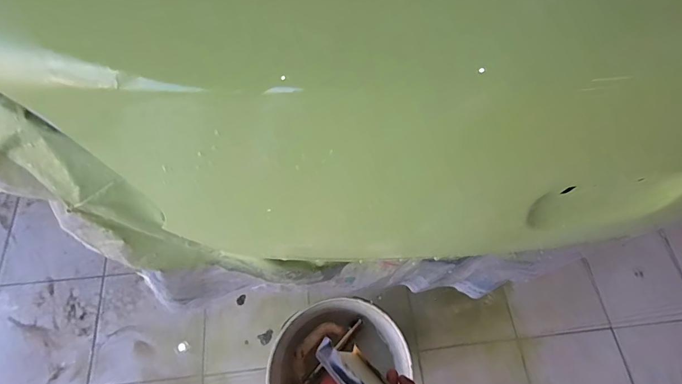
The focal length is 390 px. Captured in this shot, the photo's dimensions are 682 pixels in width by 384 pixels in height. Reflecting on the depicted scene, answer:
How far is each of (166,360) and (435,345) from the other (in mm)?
777

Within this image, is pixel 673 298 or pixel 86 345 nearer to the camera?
pixel 86 345

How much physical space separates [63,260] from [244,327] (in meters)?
0.62

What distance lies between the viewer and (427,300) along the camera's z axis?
1221 mm

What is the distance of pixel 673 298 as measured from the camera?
1.28 meters

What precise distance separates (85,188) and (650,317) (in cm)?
155.6

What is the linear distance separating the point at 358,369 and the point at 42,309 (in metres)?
1.10

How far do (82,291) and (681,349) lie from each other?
1.85 metres

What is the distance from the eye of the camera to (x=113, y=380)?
3.624ft

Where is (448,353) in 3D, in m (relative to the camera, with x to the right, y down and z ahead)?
(0.321, 0.480, 1.185)

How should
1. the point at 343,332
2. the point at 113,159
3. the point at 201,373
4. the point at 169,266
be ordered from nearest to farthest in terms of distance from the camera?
the point at 113,159 → the point at 169,266 → the point at 343,332 → the point at 201,373

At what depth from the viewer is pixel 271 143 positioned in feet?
1.67

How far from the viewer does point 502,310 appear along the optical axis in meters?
1.22

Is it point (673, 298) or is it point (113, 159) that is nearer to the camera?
point (113, 159)

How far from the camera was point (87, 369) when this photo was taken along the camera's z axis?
111.6 centimetres

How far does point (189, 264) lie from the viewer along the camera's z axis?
0.57 meters

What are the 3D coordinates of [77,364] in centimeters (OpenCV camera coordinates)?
(-73.7, 47.9, 112.5)

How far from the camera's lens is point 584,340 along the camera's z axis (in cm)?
120.2

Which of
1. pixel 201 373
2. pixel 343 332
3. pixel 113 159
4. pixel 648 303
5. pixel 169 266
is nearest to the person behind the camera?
pixel 113 159

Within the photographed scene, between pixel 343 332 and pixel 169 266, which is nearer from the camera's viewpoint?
pixel 169 266

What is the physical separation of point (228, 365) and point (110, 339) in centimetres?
34.8

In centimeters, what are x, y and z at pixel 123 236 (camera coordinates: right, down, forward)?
(-25.6, 5.2, 47.0)

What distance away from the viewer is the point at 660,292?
50.89 inches
